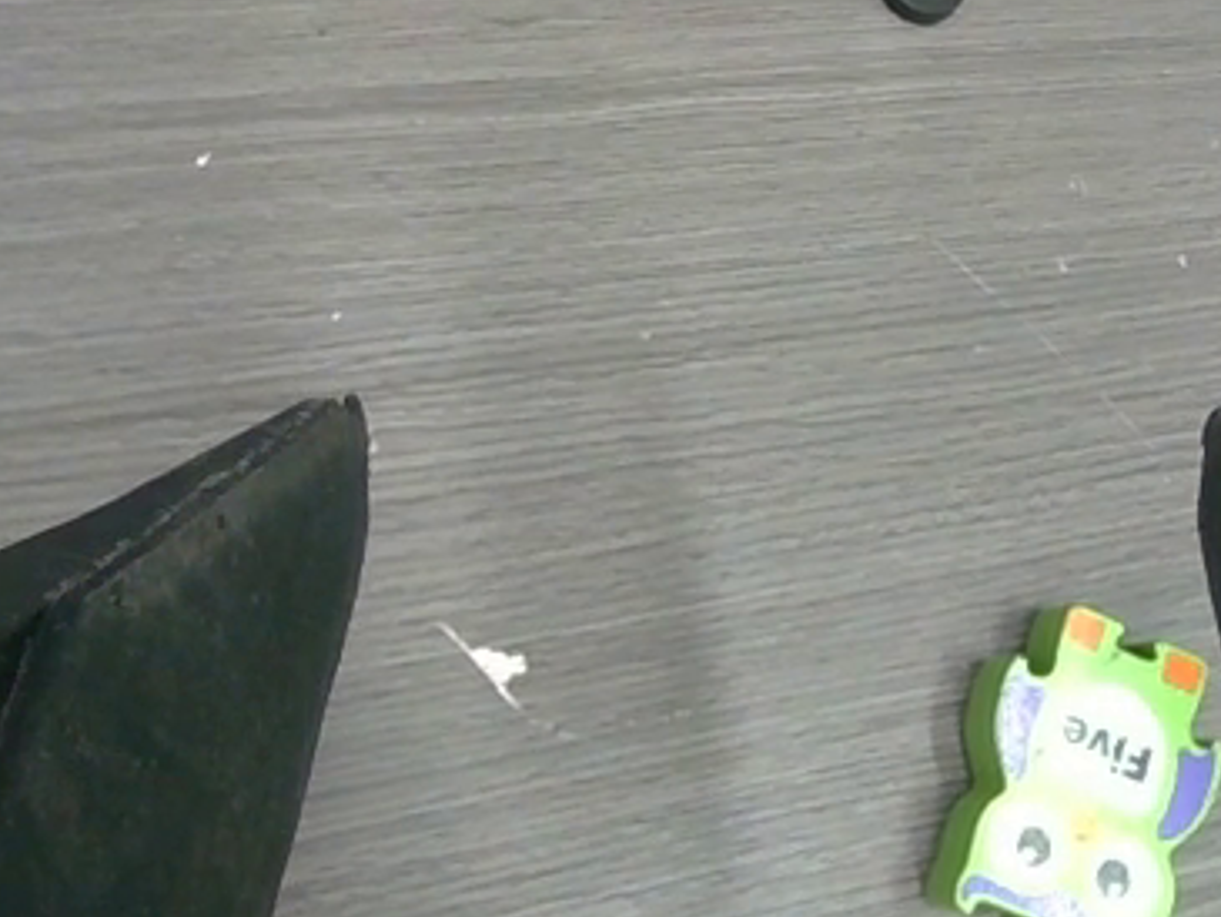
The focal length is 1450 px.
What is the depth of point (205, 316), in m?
0.31
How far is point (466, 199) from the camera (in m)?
0.33
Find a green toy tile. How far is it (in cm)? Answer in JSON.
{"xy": [1092, 768], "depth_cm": 30.9}
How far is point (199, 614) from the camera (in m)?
0.11
